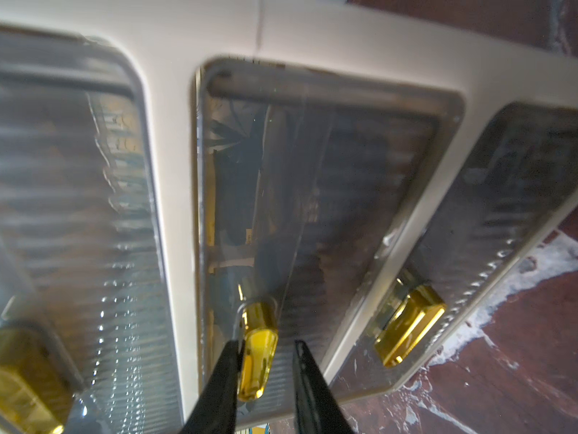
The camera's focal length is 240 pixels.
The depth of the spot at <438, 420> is 17.9 centimetres.
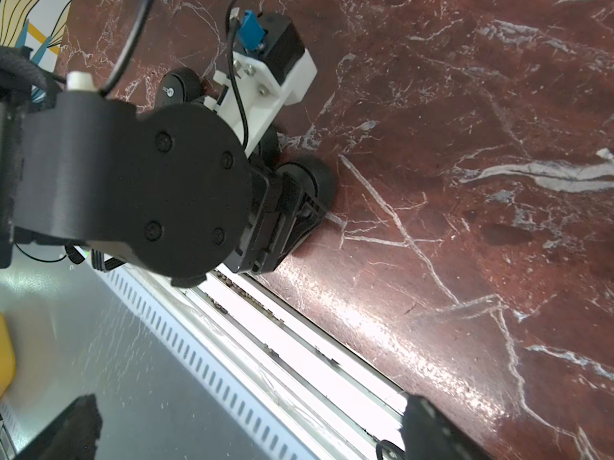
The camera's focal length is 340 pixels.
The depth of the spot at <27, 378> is 55.1 centimetres.
